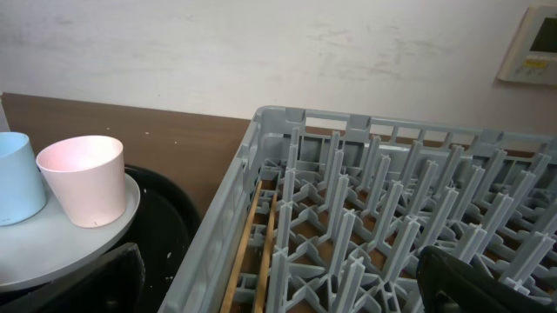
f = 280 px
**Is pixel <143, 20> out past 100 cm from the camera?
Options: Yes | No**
No

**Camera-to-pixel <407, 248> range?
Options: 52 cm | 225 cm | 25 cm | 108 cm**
25 cm

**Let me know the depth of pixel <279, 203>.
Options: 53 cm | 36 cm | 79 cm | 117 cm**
36 cm

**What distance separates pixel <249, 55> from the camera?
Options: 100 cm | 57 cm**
57 cm

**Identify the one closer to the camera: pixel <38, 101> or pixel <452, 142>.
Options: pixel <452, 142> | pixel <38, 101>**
pixel <452, 142>

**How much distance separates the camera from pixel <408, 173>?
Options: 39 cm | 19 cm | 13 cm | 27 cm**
39 cm

